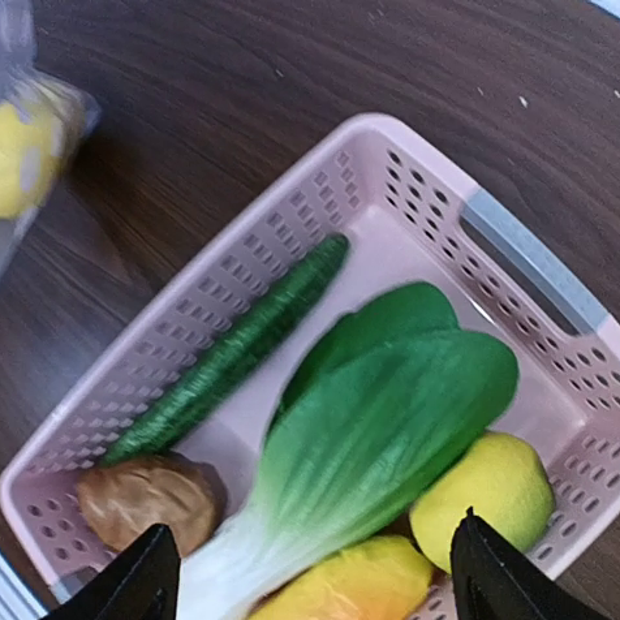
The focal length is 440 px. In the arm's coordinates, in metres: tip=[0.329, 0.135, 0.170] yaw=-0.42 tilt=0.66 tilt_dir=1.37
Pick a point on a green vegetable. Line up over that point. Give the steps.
Green vegetable: pixel (255, 335)
Where the gripper would land: (350, 481)
Gap right in the picture ≈ -0.052 m
Gap up in the picture ≈ 0.073 m
Picture right, in the arm's axes = (cos(yaw), sin(yaw)) = (cos(-0.42), sin(-0.42)) = (0.913, -0.408)
Picture up, in the arm's axes = (-sin(yaw), cos(yaw)) = (0.408, 0.913)
Move = gap right × picture right + gap up × picture up = -0.052 × (0.913, -0.408) + 0.073 × (0.408, 0.913) = (-0.018, 0.088) m
New position = tip + move = (0.329, 0.135) + (-0.018, 0.088) = (0.311, 0.223) m
Length of the move = √((-0.018)² + 0.088²) = 0.090 m
Already lined up (within 0.02 m)? 0.090 ≥ 0.02, so no
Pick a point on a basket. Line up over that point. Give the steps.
Basket: pixel (594, 407)
Where the gripper would land: (350, 481)
Gap right in the picture ≈ 0.133 m
Gap up in the picture ≈ 0.024 m
Picture right, in the arm's axes = (cos(yaw), sin(yaw)) = (cos(-0.42), sin(-0.42)) = (0.913, -0.408)
Picture up, in the arm's axes = (-sin(yaw), cos(yaw)) = (0.408, 0.913)
Move = gap right × picture right + gap up × picture up = 0.133 × (0.913, -0.408) + 0.024 × (0.408, 0.913) = (0.131, -0.032) m
New position = tip + move = (0.329, 0.135) + (0.131, -0.032) = (0.460, 0.103) m
Length of the move = √(0.131² + (-0.032)²) = 0.135 m
Already lined up (within 0.02 m)? 0.135 ≥ 0.02, so no
